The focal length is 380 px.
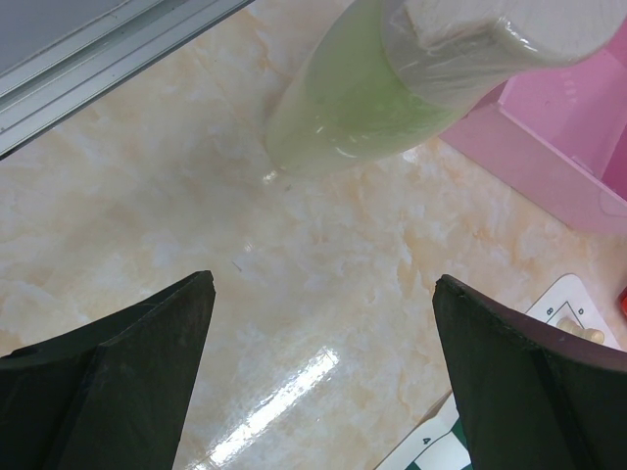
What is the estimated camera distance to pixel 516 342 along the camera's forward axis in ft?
0.277

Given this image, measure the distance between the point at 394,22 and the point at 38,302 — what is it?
0.781 feet

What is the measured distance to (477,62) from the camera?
0.094 metres

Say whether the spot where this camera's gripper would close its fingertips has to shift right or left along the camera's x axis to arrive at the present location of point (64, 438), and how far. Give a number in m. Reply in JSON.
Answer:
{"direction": "left", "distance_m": 0.047}

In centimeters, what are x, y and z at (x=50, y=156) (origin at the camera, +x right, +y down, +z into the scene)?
(-15.2, -4.5, 21.5)

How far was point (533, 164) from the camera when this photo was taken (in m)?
0.251

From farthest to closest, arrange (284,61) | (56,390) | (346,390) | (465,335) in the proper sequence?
1. (346,390)
2. (284,61)
3. (465,335)
4. (56,390)

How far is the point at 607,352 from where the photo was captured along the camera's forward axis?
0.077 metres

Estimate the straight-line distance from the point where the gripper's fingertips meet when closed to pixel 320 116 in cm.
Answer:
6.9

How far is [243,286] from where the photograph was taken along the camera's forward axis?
248 mm

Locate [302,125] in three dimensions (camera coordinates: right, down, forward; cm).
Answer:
(-0.8, -5.1, 17.9)

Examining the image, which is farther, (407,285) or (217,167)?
(407,285)

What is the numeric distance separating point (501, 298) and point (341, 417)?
15.6cm

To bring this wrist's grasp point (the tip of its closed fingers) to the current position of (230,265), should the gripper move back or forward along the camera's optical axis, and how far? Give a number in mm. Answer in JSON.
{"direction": "forward", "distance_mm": 96}

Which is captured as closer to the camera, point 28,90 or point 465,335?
point 465,335

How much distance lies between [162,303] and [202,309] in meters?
0.029

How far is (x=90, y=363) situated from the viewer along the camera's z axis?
0.073m

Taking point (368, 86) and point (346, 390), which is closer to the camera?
point (368, 86)

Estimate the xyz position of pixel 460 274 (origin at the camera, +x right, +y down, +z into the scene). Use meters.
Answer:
(0.109, 0.030, 0.293)

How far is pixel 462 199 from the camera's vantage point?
0.950 ft

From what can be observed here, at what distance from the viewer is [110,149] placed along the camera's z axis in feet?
0.731

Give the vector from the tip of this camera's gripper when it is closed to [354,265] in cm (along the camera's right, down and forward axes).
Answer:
(2.4, 0.2, 11.9)

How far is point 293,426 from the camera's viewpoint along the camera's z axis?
0.263 metres

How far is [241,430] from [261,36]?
25.8 cm

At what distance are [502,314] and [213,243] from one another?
18.3cm

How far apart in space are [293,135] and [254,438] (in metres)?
0.199

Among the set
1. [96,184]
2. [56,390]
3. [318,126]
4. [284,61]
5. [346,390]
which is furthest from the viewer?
[346,390]
